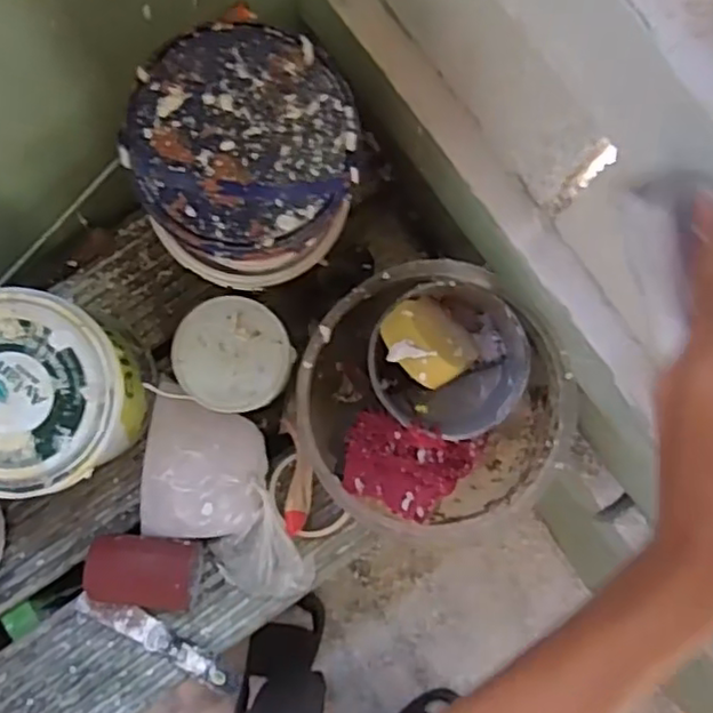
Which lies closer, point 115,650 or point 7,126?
point 7,126

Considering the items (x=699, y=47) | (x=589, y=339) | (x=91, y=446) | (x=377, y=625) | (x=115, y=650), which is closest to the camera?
(x=699, y=47)

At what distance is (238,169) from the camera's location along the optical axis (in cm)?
48.7

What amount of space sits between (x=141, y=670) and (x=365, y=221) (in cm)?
56.3

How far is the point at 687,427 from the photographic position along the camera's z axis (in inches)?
12.57

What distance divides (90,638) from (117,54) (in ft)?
1.965

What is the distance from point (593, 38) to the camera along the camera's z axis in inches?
13.88

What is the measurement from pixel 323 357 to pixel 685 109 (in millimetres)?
530

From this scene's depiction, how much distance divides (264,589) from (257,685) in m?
0.595

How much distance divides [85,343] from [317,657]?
888 millimetres

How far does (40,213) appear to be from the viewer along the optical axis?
2.412 ft

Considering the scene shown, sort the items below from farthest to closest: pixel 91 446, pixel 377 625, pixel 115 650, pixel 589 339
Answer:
pixel 377 625 > pixel 115 650 > pixel 91 446 > pixel 589 339

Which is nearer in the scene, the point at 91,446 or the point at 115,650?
the point at 91,446

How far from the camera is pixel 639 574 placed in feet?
1.084

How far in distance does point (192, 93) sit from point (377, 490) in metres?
0.411

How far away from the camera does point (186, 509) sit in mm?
735

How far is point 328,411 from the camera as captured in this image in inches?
32.40

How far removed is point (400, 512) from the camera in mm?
699

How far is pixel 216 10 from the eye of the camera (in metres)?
0.622

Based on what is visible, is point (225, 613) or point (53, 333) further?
point (225, 613)

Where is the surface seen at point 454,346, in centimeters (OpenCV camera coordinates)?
(9.0, -0.9, 68.2)

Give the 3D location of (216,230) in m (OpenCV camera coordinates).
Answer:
(-0.092, -0.083, 0.488)

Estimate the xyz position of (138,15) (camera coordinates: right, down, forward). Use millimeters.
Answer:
(-171, -268, 580)
